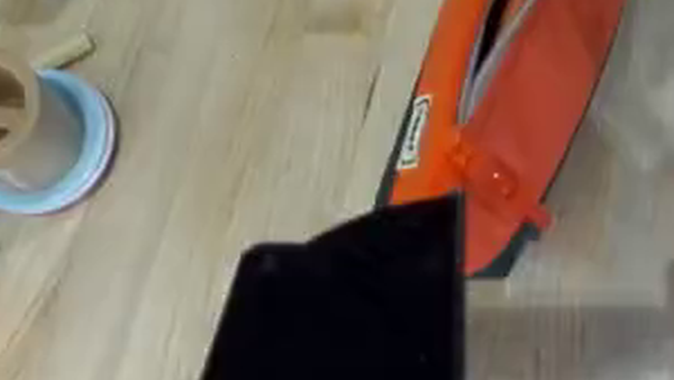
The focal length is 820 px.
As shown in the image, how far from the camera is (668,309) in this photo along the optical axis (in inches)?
15.50

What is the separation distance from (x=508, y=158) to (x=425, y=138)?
3.9cm

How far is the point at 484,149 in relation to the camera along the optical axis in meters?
0.351

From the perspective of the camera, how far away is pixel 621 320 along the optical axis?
397 millimetres

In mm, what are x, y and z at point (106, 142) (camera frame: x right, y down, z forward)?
(-121, -26, 463)

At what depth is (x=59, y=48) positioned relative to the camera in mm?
490

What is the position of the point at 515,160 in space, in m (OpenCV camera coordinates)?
(0.081, -0.013, 0.365)

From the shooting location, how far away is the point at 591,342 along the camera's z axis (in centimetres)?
39.8

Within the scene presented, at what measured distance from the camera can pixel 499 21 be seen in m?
0.365

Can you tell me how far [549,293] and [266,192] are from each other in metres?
0.159

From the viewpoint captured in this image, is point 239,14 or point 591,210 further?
point 239,14

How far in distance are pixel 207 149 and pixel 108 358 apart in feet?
0.387

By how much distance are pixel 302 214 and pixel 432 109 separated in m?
0.112

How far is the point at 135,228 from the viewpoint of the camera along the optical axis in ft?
1.511

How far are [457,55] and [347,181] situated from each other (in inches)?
4.39

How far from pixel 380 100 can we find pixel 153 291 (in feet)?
0.510

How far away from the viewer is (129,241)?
460mm

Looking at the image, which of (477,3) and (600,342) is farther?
(600,342)

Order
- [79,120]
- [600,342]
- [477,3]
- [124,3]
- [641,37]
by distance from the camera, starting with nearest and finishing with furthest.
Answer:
[477,3] → [600,342] → [641,37] → [79,120] → [124,3]

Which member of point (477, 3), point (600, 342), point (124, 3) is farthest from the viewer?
point (124, 3)

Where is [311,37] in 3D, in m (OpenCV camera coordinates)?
(-0.014, -0.087, 0.468)

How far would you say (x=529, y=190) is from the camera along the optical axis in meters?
0.374

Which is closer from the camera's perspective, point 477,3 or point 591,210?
point 477,3
